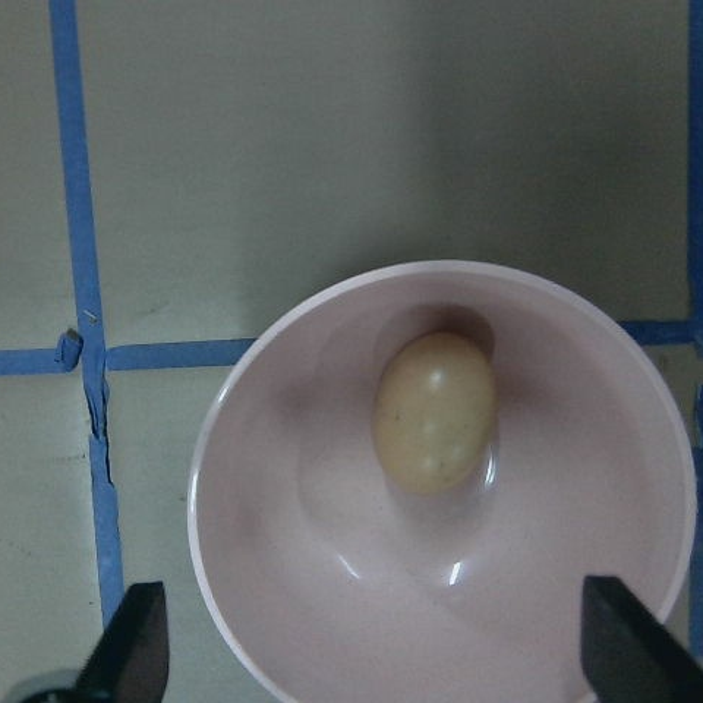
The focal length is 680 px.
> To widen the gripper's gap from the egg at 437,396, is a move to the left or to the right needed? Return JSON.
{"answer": "left"}
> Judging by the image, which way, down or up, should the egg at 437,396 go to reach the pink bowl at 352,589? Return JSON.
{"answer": "down"}
